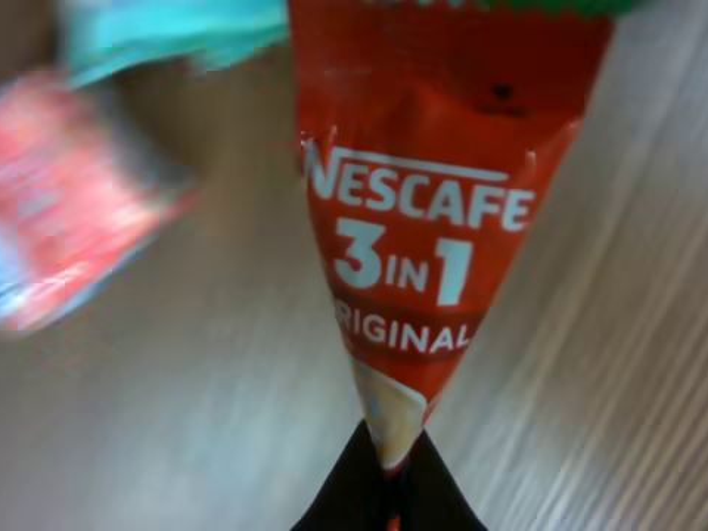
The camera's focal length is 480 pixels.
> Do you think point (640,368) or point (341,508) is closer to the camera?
Looks like point (341,508).
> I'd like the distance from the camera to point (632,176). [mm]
Depth: 159 mm.
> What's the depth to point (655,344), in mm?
Maybe 176 mm.
